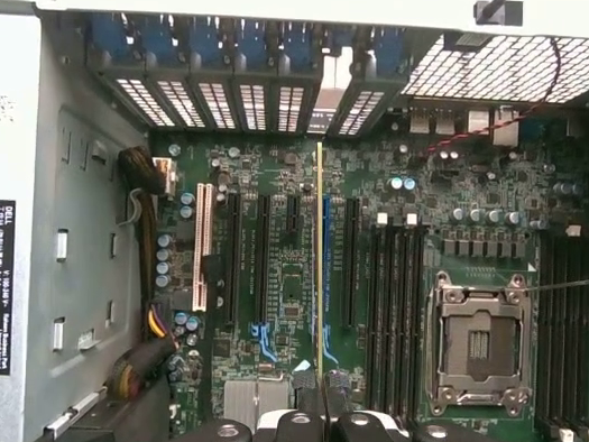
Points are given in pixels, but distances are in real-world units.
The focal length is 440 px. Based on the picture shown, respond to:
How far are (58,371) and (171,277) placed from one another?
0.406 feet

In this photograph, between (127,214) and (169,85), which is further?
(127,214)

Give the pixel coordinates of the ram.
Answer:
[320,258]

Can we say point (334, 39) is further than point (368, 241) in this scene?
No

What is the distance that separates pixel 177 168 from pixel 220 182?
31mm

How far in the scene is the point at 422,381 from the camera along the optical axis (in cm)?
30.8

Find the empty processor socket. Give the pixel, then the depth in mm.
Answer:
[479,347], 310 mm

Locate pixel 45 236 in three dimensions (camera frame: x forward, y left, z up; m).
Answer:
(0.173, 0.098, -0.006)

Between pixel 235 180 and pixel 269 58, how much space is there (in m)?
0.120

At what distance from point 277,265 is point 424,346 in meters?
0.119

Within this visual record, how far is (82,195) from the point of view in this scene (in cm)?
20.7

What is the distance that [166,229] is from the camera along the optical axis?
0.307 m

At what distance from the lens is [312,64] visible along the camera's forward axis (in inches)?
8.15

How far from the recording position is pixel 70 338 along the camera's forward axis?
196 millimetres

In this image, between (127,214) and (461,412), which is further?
(461,412)

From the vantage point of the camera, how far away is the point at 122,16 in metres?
0.186

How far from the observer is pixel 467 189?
31.9 centimetres

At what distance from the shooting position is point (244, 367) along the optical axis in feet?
0.998

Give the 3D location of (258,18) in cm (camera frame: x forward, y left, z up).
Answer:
(16.7, 1.3, 7.5)
